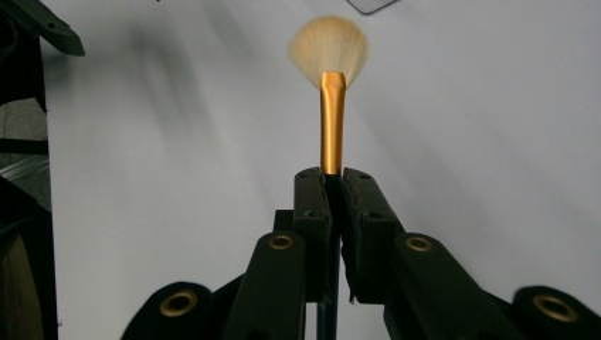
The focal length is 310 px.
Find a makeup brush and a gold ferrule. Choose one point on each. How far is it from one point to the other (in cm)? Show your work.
Makeup brush: at (328, 44), depth ≈ 9.1 cm
Gold ferrule: at (332, 85), depth ≈ 9.0 cm
Offset in the image plane ≈ 1.2 cm
Depth offset = 9.1 - 9.0 = 0.1 cm
Distance = √(offset in the image plane² + depth offset²) = √(1.2² + 0.1²) = 1.2 cm
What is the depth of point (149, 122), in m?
0.260
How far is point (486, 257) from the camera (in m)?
0.164
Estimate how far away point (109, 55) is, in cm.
31.4
